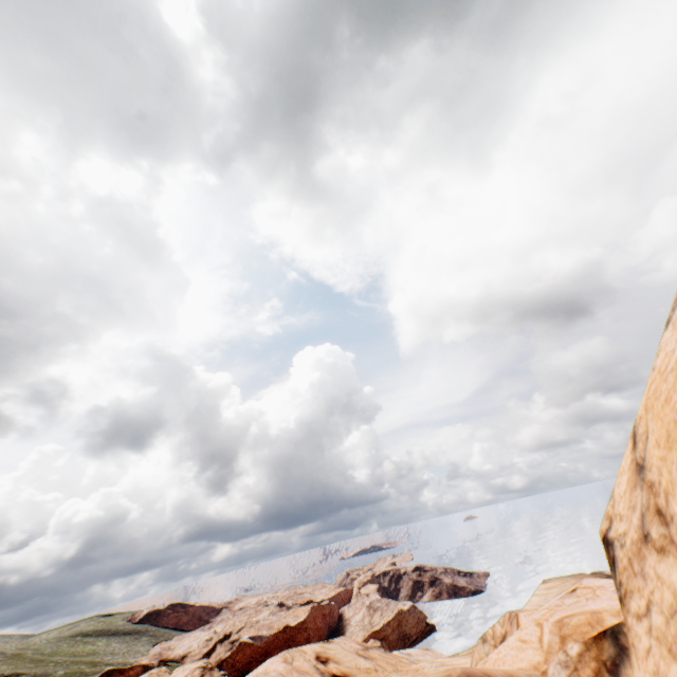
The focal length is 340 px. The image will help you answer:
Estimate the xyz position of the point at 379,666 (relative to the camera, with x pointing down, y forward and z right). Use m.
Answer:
(16.18, 16.67, 2.01)

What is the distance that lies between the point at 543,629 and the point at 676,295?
30.4 feet

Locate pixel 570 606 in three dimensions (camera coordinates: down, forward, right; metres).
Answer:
(7.43, 9.38, 6.44)

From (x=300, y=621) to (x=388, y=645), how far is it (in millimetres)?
20189

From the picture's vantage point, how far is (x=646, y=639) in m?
4.23

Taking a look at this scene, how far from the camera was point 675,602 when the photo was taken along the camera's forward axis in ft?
12.5

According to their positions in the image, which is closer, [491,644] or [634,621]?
[634,621]

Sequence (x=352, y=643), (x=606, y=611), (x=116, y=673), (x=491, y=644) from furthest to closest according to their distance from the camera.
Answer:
(x=116, y=673)
(x=352, y=643)
(x=491, y=644)
(x=606, y=611)

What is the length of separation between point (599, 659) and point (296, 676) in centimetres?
1547

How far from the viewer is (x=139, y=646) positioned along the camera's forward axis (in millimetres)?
79625

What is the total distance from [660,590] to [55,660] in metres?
107

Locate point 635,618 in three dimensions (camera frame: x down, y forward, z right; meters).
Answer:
(3.77, 4.56, 4.00)

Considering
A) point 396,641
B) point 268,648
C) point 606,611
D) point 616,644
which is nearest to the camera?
point 616,644

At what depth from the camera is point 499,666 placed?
29.6 ft

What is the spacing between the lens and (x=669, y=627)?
3.84 meters

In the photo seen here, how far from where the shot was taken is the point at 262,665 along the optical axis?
15.8 m

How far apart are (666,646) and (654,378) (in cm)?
321

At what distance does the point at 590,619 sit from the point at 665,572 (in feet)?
21.1

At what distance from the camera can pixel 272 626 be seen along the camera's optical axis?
79.6 meters

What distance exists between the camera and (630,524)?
5.04 metres

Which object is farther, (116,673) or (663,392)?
(116,673)

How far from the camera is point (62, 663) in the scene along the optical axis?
2611 inches
